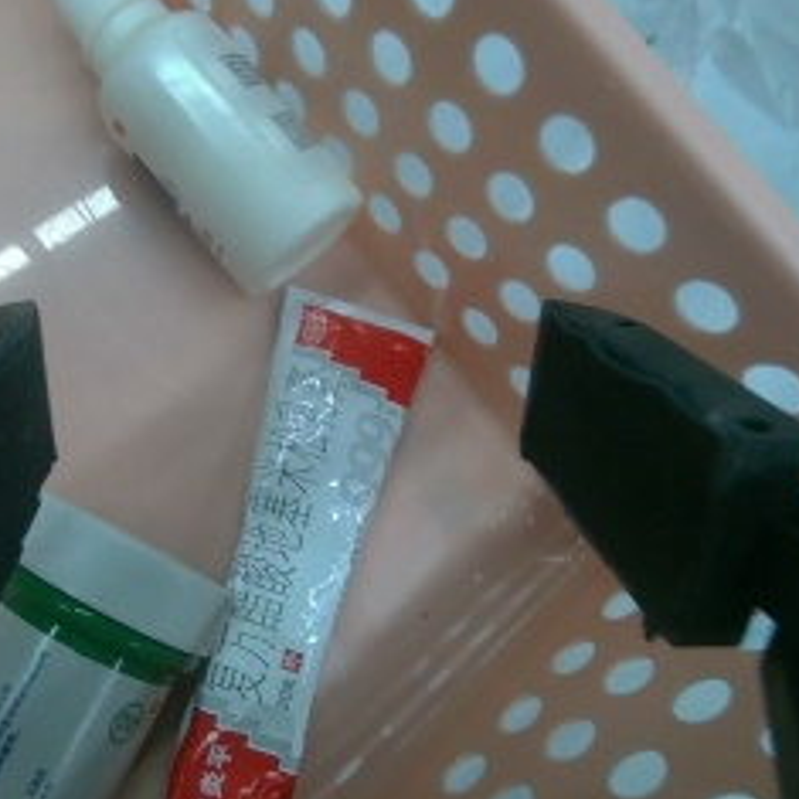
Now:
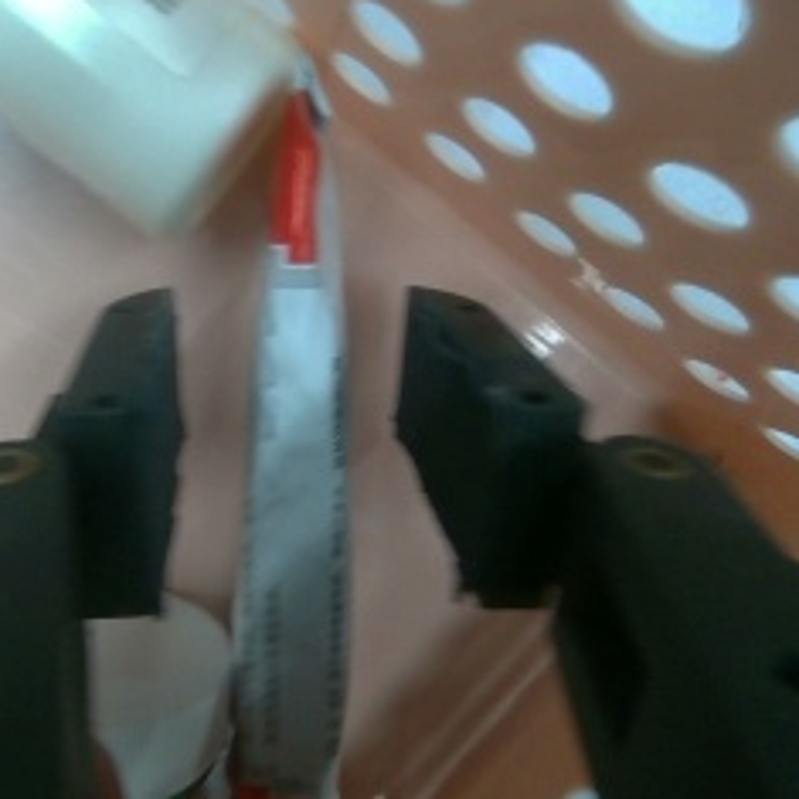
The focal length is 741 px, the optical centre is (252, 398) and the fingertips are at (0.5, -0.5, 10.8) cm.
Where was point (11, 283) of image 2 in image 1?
[121, 305]
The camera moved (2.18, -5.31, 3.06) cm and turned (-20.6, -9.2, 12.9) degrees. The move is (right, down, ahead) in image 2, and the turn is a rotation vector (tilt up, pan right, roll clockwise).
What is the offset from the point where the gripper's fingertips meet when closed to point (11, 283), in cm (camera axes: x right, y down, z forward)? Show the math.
Match in image 1: (121, 305)
Lens distortion: small
Corrected for the turn = (121, 305) rotated by (20.6, 9.2, -12.9) degrees = (183, 37)
Disparity in y = 37 − 283 = -246 px
Pixels from centre = 37 − 398 = -361 px
Depth = (focal length × move down − pixels from centre × move ahead) / disparity = (741 × (-5.31) − (-361) × 3.06) / (-246) = (-3934.71 − (-1104.66)) / (-246) = -2830.05 / (-246) = 11.5 cm
Right of the camera = (x − centre x) × depth / focal length = (11 − 252) × 11.5 / 741 = -3.7 cm
Down from the camera = (y − centre y) × depth / focal length = (283 − 398) × 11.5 / 741 = -1.8 cm
From the fingertips = (right, down, depth) − fingertips = (-3.7, -1.8, 11.5) − (0.5, -0.5, 10.8) = (-4.2, -1.3, 0.7) cm
Between the fingers? maybe
